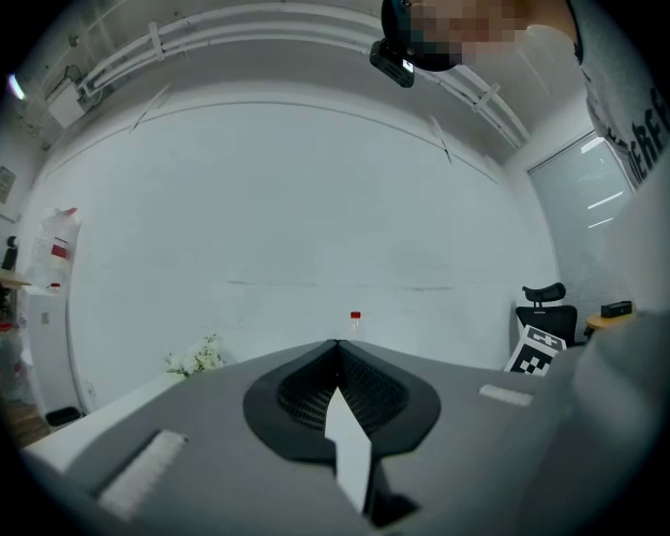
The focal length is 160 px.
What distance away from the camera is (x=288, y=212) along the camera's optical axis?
590 millimetres

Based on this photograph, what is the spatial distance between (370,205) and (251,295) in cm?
60.3

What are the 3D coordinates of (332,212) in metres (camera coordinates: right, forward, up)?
(-0.008, 0.632, 0.224)

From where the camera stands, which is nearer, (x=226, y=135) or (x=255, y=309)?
(x=255, y=309)

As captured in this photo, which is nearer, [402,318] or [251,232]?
[251,232]

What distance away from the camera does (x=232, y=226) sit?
0.531 metres

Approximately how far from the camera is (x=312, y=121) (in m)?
0.705

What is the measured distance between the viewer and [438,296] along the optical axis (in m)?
0.689

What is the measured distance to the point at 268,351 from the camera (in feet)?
1.608

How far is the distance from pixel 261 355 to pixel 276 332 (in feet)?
0.313

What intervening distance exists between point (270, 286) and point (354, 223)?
16.00 inches

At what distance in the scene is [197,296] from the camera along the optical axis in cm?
46.2

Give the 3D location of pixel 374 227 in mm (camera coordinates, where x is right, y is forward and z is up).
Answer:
(169, 666, 171)

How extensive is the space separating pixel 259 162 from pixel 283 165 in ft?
0.354

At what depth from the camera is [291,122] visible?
2.207ft

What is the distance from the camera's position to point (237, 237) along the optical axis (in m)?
0.530

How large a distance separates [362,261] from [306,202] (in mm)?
327

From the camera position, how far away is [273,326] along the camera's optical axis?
511mm

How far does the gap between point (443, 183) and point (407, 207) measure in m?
0.428

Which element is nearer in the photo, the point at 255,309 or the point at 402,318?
the point at 255,309

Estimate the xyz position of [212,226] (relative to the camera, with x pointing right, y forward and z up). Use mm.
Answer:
(-460, 512, 155)
